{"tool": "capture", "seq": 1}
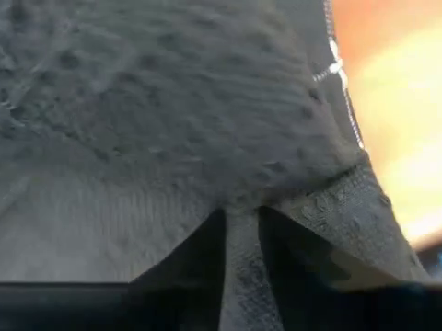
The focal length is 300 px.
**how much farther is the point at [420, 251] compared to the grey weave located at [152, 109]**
42 millimeters

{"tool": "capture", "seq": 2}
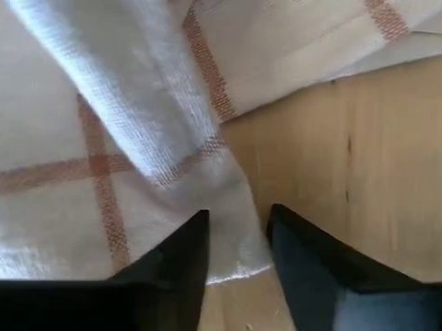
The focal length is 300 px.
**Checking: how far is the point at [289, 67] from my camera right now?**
97 millimeters

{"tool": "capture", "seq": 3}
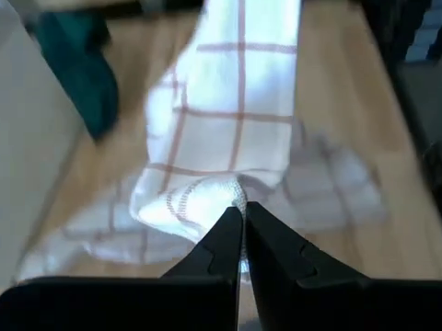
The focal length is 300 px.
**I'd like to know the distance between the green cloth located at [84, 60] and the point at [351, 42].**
473 millimeters

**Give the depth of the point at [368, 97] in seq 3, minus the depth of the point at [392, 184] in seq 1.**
329 millimeters

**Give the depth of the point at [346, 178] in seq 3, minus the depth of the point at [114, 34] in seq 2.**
303 millimeters

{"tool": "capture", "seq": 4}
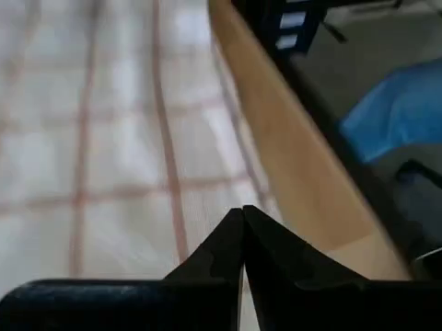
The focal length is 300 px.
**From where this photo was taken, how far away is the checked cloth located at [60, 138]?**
200 millimeters

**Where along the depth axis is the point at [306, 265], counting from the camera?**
63 millimeters

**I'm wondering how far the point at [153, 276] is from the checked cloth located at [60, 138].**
114 millimeters

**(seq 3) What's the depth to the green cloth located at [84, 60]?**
523 millimeters

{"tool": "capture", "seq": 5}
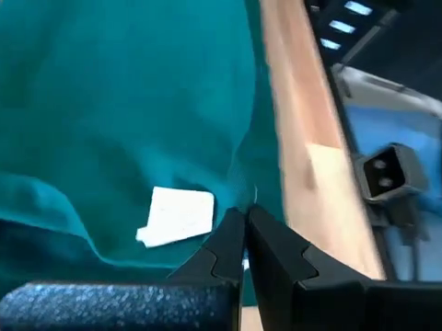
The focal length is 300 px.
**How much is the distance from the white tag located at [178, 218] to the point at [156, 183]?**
30 millimeters

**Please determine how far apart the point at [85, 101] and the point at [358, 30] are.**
621 millimeters

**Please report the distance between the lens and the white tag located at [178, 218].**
208 millimeters

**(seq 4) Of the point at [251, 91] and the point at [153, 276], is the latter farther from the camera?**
no

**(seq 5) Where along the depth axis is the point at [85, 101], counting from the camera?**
225 millimeters

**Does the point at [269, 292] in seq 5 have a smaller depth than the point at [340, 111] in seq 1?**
yes

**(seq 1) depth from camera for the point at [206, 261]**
66 millimeters

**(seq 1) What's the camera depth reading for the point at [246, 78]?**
102 millimeters

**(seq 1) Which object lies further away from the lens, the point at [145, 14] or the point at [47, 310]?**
the point at [145, 14]

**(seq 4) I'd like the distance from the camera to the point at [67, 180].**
184 millimeters

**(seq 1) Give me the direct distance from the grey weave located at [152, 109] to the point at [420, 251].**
145 millimeters

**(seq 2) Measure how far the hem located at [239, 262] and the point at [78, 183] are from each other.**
60 millimeters

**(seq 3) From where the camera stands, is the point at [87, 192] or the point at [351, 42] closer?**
the point at [87, 192]

